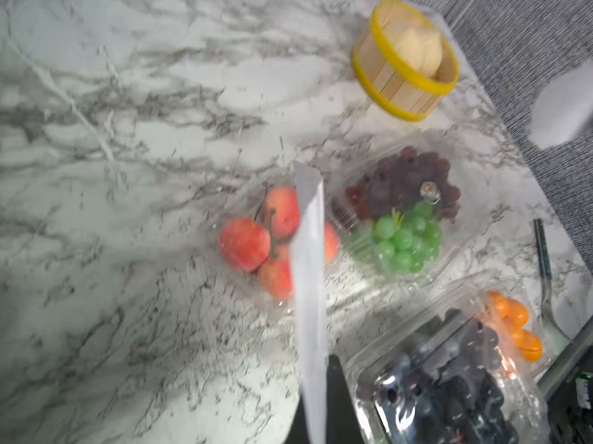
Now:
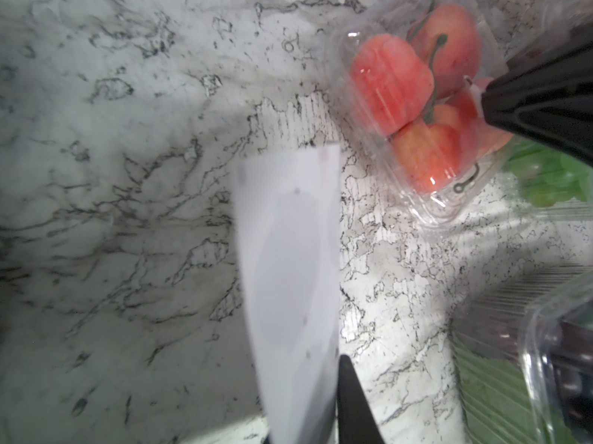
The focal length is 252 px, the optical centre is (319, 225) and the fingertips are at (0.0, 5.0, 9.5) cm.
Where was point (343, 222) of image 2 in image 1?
[235, 333]
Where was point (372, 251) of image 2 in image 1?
[261, 347]
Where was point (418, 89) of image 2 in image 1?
[258, 245]
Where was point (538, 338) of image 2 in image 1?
[351, 387]
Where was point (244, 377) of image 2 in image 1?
out of view
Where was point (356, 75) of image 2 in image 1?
[219, 246]
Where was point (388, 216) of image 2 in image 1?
[270, 317]
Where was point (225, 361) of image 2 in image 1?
out of view
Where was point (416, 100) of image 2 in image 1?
[259, 251]
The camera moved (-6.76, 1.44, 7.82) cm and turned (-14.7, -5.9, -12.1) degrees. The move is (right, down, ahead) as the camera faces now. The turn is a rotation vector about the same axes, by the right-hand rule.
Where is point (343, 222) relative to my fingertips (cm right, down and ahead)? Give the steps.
Same point in image 1: (235, 333)
Lens distortion: small
Without the rotation = (235, 333) rotated by (14.7, 5.9, 12.1) degrees = (255, 246)
Disparity in x = 255 - 343 = -88 px
Pixels from centre = 255 - 319 = -64 px
Depth = (focal length * move right - pixels from centre * move ahead) / disparity = (252 * (-6.76) - (-64) * 7.82) / (-88) = (-1703.52 - (-500.48)) / (-88) = -1203.04 / (-88) = 13.7 cm
Right of the camera = (x - centre x) * depth / focal length = (343 - 319) * 13.7 / 252 = 1.3 cm
Down from the camera = (y - centre y) * depth / focal length = (222 - 225) * 13.7 / 252 = -0.2 cm
From the fingertips = (right, down, depth) - fingertips = (1.3, -0.2, 13.7) - (0.0, 5.0, 9.5) = (1.3, -5.2, 4.2) cm
Between the fingers? no
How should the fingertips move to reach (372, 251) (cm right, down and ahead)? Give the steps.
Same point in image 1: (261, 347)
Lens distortion: small
Without the rotation = (261, 347) rotated by (14.7, 5.9, 12.1) degrees = (276, 263)
Disparity in x = 276 - 372 = -96 px
Pixels from centre = 276 - 319 = -43 px
Depth = (focal length * move right - pixels from centre * move ahead) / disparity = (252 * (-6.76) - (-43) * 7.82) / (-96) = (-1703.52 - (-336.26)) / (-96) = -1367.26 / (-96) = 14.2 cm
Right of the camera: about 3.0 cm
Down from the camera: about 1.3 cm
From the fingertips = (right, down, depth) - fingertips = (3.0, 1.3, 14.2) - (0.0, 5.0, 9.5) = (3.0, -3.7, 4.7) cm
Between the fingers? no
